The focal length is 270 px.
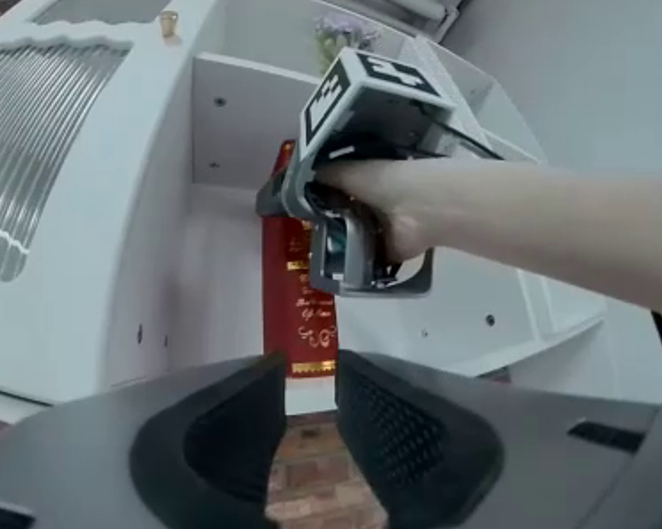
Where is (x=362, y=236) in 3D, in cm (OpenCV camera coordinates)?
(2.1, -1.9, 17.9)

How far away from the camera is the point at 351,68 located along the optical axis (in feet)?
0.478

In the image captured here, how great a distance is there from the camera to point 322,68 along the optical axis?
0.422 m

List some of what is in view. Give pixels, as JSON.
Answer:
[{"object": "book", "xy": [306, 287]}]

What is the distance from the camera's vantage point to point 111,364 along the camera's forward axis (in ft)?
0.389

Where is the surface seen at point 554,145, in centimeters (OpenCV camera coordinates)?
(74.6, -35.9, 69.3)

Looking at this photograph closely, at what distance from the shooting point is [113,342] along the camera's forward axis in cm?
12.2

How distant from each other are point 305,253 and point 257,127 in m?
0.189

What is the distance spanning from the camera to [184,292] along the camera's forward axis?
35.5 centimetres

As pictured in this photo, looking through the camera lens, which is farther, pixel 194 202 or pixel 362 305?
pixel 362 305

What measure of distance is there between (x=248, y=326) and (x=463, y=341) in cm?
30.7

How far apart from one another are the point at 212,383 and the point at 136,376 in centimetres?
13.6

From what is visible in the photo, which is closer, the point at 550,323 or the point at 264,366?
the point at 264,366

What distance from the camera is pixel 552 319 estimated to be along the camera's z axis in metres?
0.278

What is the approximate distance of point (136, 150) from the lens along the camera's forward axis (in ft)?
0.470

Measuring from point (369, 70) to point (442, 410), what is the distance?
0.180 meters

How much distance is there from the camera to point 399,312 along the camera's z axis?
0.496 m

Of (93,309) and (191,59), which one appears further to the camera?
(191,59)
